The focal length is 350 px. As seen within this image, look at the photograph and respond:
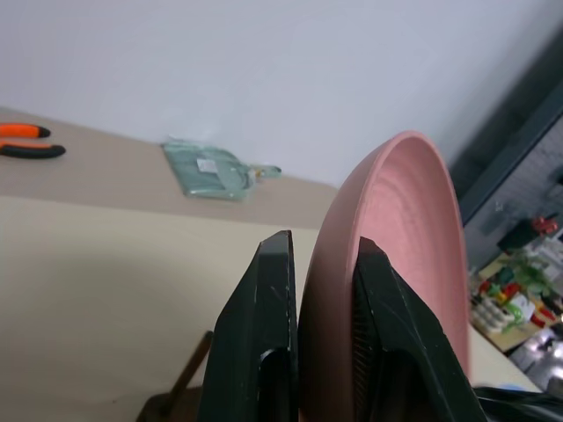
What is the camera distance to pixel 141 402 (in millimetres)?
234

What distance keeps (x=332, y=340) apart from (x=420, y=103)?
0.891 meters

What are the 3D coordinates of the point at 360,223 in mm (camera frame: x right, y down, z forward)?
(18, 2, 81)

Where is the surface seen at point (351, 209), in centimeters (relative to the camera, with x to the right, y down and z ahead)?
(1.7, -0.1, 8.4)

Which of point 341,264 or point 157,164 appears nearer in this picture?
point 341,264

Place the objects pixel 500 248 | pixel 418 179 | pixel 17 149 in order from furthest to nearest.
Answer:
1. pixel 500 248
2. pixel 17 149
3. pixel 418 179

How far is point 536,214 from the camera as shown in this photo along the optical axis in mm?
1001

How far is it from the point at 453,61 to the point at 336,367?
0.928 m

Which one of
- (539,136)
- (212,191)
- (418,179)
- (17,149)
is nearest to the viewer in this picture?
(418,179)

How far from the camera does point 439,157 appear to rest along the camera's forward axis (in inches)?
6.90

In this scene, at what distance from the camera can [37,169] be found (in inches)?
15.07

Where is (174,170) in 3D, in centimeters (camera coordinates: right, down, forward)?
(-16.4, -6.7, 53.3)

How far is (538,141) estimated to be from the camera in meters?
0.799

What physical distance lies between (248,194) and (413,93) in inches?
20.03

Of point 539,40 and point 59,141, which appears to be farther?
point 539,40

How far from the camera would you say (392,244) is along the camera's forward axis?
19.1 centimetres

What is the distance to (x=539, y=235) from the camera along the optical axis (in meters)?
0.948

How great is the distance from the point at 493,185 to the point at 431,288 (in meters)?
0.778

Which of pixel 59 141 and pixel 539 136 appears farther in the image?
pixel 539 136

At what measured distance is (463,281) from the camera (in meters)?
0.218

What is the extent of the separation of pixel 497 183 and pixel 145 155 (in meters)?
0.804

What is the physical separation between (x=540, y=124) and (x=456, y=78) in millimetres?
218

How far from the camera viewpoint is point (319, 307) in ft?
0.249
